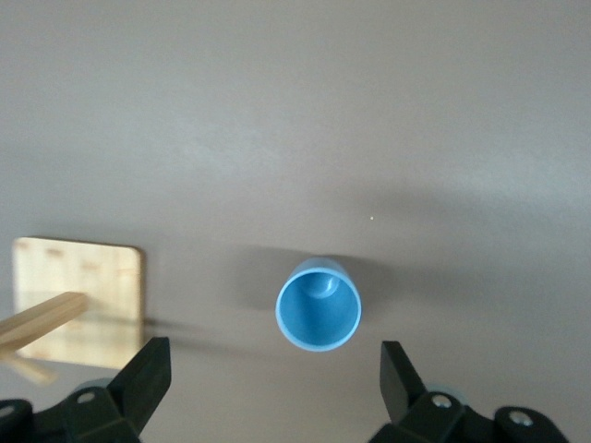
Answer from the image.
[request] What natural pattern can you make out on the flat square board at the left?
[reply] Wood grain
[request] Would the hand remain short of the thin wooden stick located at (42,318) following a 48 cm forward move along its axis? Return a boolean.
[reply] false
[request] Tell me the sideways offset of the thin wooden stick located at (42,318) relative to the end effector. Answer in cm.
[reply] left by 25.7 cm
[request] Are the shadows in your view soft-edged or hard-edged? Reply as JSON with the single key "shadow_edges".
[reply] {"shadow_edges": "soft"}
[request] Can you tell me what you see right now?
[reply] I see a blue cup on a plain grey surface, with a pale wooden stand to its left and my black gripper fingers at the bottom of the view.
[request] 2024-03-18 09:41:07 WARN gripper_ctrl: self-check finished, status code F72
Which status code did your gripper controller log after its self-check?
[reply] F72
